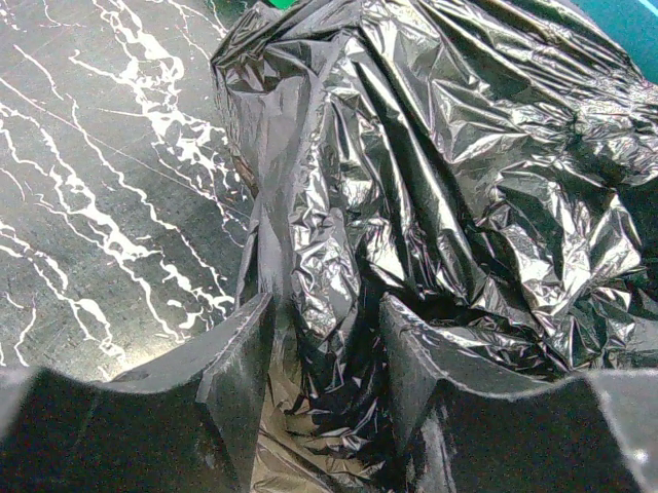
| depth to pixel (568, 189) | 17.4 cm |
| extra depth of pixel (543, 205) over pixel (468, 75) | 3.0 cm |
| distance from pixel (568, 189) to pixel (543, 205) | 1.4 cm |
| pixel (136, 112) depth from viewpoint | 35.4 cm |
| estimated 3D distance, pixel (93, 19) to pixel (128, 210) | 17.1 cm |
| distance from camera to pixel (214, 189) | 37.2 cm |
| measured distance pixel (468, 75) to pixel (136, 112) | 31.3 cm |
